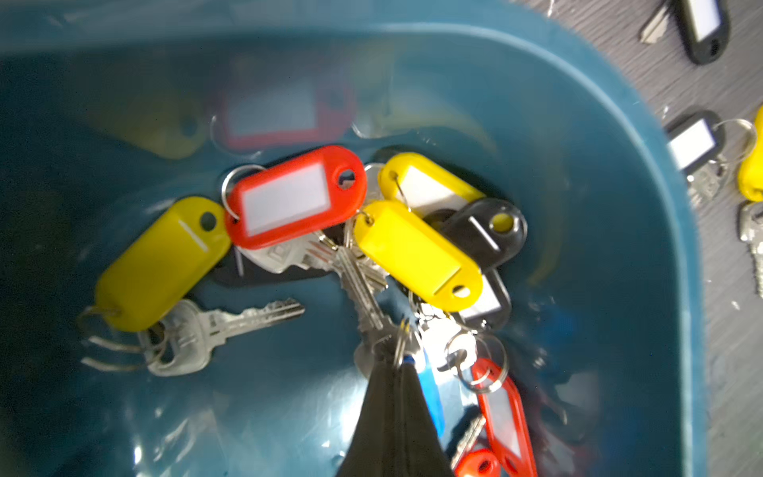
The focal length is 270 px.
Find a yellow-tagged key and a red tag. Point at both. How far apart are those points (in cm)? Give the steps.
Yellow-tagged key: pixel (396, 237), depth ≈ 8.3 cm
Red tag: pixel (295, 199), depth ≈ 7.9 cm
Offset in the image plane ≈ 3.2 cm
Depth offset = 8.3 − 7.9 = 0.4 cm
Total distance = √(offset in the image plane² + depth offset²) = √(3.2² + 0.4²) = 3.2 cm
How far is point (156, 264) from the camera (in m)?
0.085
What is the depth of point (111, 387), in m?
0.090
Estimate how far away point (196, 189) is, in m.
0.088
